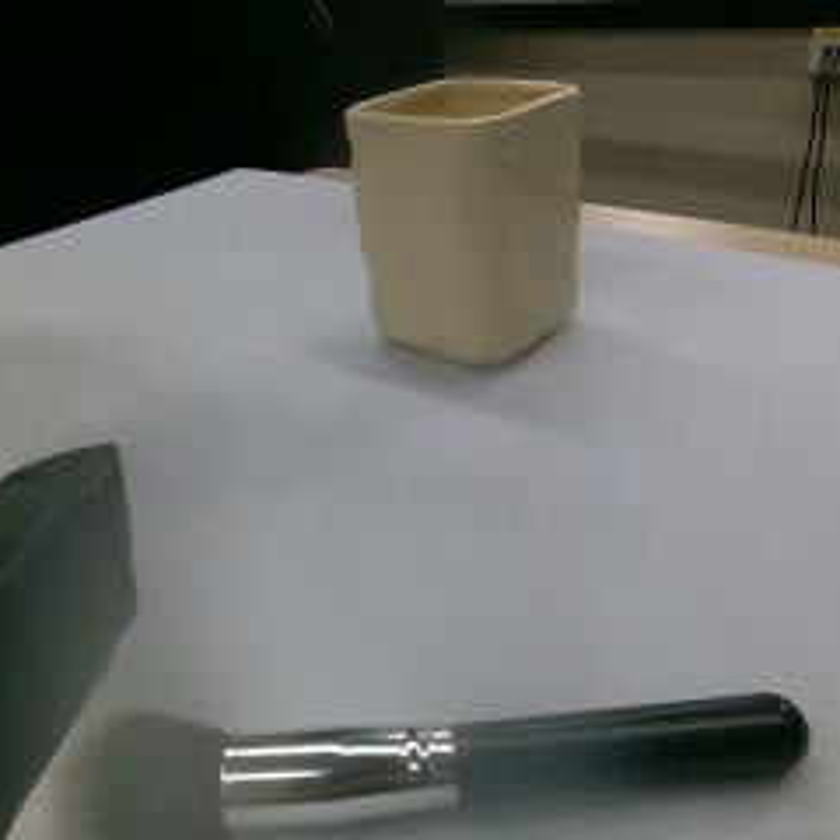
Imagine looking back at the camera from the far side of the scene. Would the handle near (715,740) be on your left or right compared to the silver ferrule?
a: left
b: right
a
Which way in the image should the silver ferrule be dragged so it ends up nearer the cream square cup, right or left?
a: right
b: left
a
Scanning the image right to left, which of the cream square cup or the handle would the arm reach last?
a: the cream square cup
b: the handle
a
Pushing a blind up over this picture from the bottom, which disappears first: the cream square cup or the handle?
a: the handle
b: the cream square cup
a
